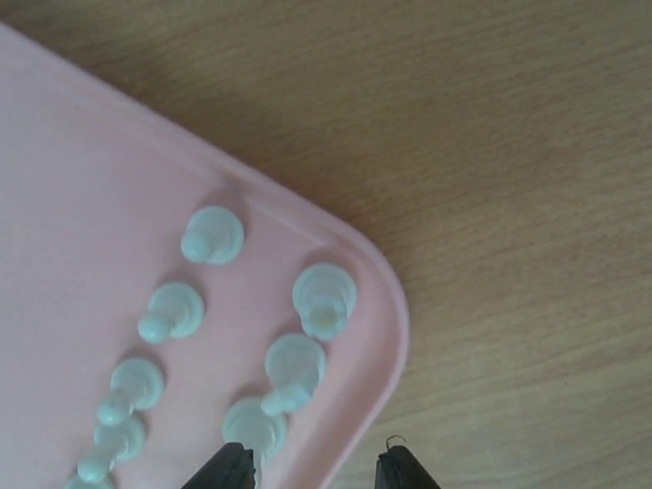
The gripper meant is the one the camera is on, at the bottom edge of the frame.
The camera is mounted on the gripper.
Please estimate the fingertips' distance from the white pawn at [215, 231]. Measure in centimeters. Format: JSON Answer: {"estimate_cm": 7.2}
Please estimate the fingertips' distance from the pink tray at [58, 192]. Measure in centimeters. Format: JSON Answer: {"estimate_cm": 10.6}
